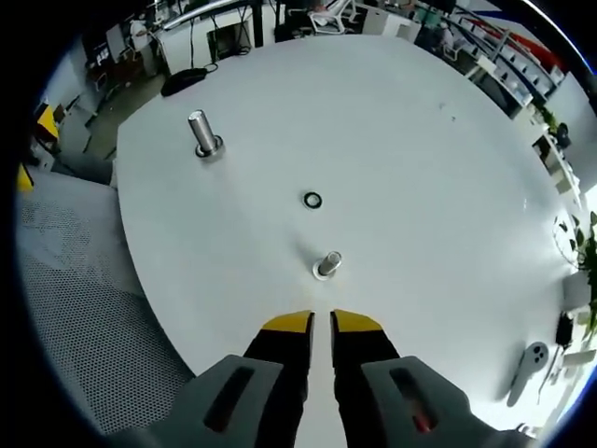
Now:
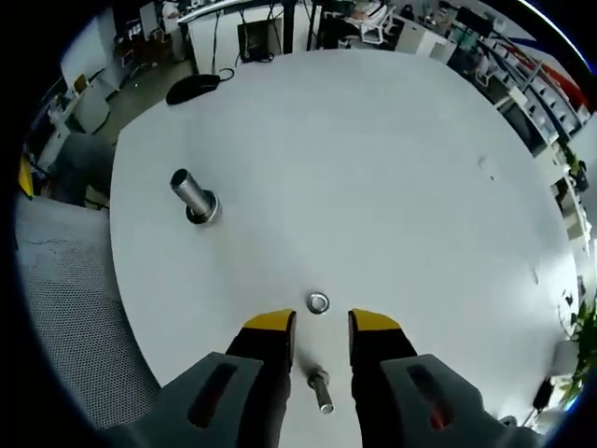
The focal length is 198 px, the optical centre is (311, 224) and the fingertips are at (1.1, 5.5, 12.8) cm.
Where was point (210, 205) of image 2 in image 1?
[215, 144]
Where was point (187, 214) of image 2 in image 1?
[196, 152]
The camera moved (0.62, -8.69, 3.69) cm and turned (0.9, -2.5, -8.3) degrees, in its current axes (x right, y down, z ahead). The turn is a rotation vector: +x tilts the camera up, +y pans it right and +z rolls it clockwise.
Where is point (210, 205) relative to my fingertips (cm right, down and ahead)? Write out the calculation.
In image 1: (215, 144)
Lens distortion: too large to triangulate
Estimated depth ≈ 16.6 cm
Right of the camera ≈ -9.4 cm
Down from the camera ≈ -1.7 cm
From the fingertips = (right, down, depth) − fingertips = (-9.4, -1.7, 16.6) − (1.1, 5.5, 12.8) = (-10.5, -7.2, 3.8) cm
Between the fingers? no
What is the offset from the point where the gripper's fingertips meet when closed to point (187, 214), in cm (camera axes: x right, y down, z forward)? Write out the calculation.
In image 1: (196, 152)
Lens distortion: too large to triangulate
Estimated depth ≈ 16.3 cm
Right of the camera ≈ -11.9 cm
Down from the camera ≈ -1.0 cm
From the fingertips = (right, down, depth) − fingertips = (-11.9, -1.0, 16.3) − (1.1, 5.5, 12.8) = (-13.0, -6.5, 3.5) cm
Between the fingers? no
